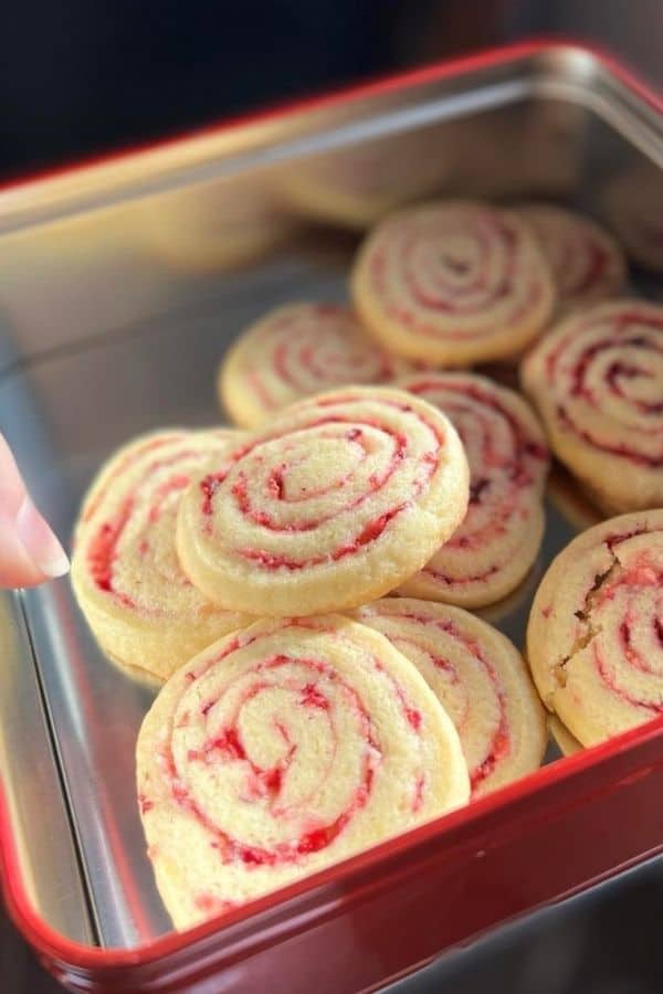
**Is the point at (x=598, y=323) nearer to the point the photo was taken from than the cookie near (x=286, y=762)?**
Nope

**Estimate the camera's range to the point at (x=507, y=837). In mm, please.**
290 mm

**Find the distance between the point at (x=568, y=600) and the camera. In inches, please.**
13.5 in

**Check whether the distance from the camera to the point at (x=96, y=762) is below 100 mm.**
Nope

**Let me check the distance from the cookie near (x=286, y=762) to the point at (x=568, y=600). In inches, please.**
2.8 in

